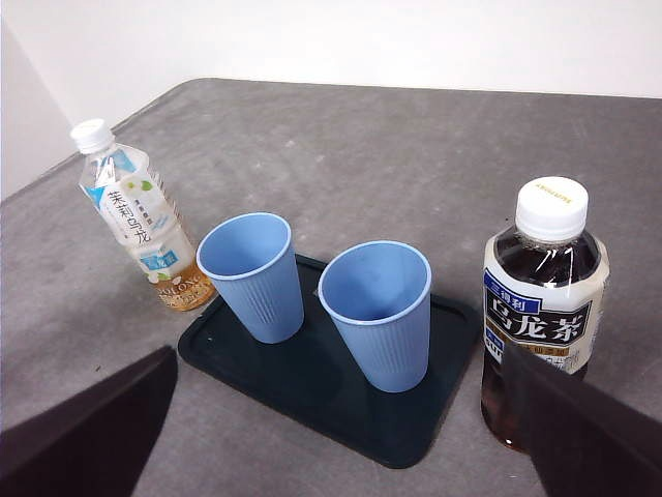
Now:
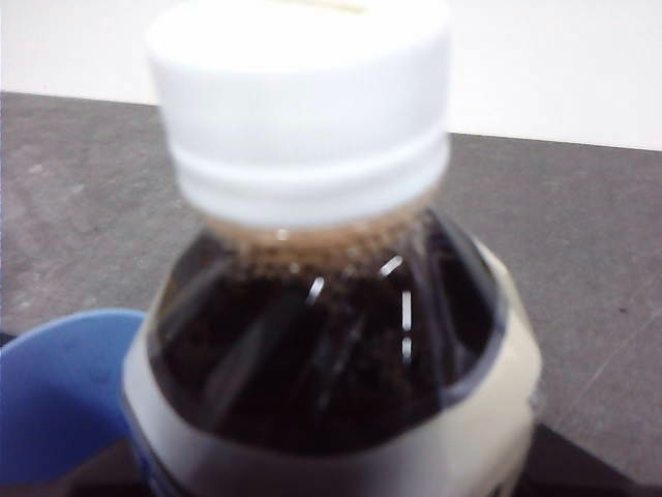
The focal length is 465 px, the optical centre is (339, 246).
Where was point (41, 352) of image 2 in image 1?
[352, 259]
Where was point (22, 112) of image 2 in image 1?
[270, 98]
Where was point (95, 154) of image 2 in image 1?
[327, 131]
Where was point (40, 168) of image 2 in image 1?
[293, 143]
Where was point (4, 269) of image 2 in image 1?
[286, 215]
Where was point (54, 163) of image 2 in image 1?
[301, 138]
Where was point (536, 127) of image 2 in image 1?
out of view
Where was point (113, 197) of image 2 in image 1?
[344, 164]
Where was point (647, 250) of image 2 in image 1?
out of view
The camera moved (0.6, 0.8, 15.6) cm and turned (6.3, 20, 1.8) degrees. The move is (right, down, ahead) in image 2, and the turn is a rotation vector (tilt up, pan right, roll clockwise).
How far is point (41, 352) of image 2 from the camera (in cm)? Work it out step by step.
Match in image 1: (352, 259)
Lens distortion: small
Without the rotation = (352, 259) rotated by (-6.3, -20, -1.8) degrees = (185, 315)
Parallax in x = 185 - 41 = 144 px
Pixels from centre = 185 - 339 = -154 px
Depth = (focal length · move right - pixels from centre · move ahead) / parallax = (465 · 0.6 - (-154) · 15.6) / 144 = (279 - (-2402.4)) / 144 = 2681.4 / 144 = 18.6 cm
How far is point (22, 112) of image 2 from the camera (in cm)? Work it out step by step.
Match in image 1: (270, 98)
Lens distortion: small
Without the rotation = (270, 98) rotated by (-6.3, -20, -1.8) degrees = (88, 144)
Parallax in x = 88 - 22 = 66 px
Pixels from centre = 88 - 339 = -251 px
Depth = (focal length · move right - pixels from centre · move ahead) / parallax = (465 · 0.6 - (-251) · 15.6) / 66 = (279 - (-3915.6)) / 66 = 4194.6 / 66 = 63.6 cm
